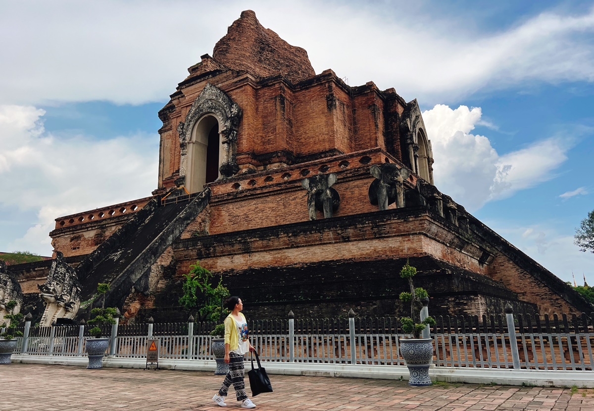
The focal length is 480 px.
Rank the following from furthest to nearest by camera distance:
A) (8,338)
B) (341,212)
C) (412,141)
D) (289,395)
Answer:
(412,141)
(341,212)
(8,338)
(289,395)

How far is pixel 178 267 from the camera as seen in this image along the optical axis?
14.7 metres

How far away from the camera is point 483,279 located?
1334 centimetres

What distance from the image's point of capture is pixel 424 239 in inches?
454

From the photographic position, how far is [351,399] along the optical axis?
18.7 feet

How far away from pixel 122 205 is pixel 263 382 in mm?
18022

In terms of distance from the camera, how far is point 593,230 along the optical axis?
107 ft

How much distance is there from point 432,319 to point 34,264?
55.9ft

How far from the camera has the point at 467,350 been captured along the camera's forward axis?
289 inches

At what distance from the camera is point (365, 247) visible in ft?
39.3

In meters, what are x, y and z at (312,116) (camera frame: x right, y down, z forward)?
(0.67, -3.82, 20.52)

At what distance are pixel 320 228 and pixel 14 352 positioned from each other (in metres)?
8.33

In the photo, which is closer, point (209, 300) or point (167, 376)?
point (167, 376)

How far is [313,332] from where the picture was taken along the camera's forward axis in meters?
8.53

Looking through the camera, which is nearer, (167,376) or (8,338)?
(167,376)

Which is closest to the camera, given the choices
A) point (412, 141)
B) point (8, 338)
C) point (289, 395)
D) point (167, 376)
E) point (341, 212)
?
point (289, 395)

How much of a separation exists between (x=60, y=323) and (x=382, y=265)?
26.1 feet

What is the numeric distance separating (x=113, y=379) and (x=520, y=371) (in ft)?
21.0

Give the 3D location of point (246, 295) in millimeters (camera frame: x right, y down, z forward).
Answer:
(-1228, 2202, 11625)

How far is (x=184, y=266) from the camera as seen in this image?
47.9 ft

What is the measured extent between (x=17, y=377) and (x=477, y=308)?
8452 mm

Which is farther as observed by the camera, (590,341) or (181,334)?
(181,334)

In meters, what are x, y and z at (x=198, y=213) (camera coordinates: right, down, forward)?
(-3.46, 0.28, 16.75)
